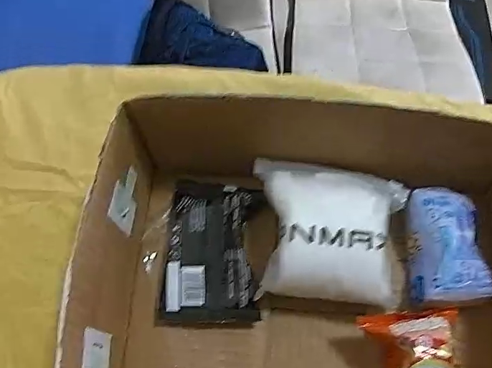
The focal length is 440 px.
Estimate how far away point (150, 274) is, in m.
0.362
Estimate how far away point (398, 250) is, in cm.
37.1
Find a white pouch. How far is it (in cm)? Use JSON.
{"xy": [331, 253], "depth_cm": 31.7}
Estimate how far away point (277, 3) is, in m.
0.937
